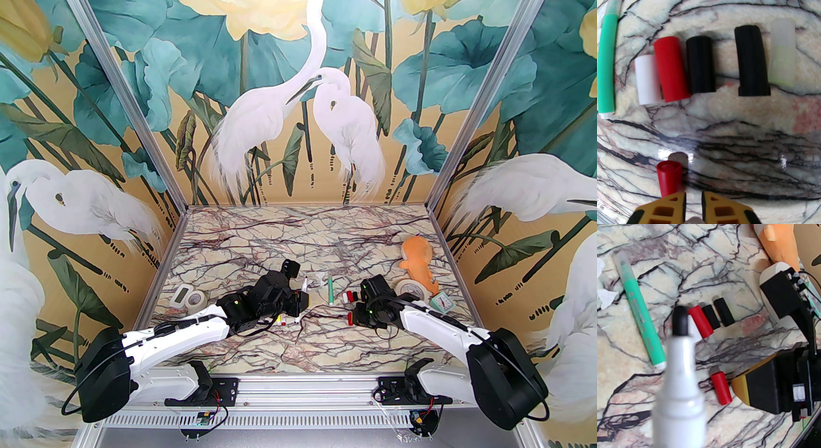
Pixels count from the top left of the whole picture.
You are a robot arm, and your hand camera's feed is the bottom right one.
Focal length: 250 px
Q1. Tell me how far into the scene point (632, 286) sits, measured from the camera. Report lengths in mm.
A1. roughly 239 millimetres

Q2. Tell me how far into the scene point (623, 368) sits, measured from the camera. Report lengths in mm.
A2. roughly 223 millimetres

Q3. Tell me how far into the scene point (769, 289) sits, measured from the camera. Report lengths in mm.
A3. roughly 240 millimetres

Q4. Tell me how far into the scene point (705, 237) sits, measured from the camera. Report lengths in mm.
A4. roughly 354 millimetres

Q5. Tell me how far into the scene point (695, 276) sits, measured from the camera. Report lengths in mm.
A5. roughly 316 millimetres

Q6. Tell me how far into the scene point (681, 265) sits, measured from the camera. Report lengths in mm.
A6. roughly 306 millimetres

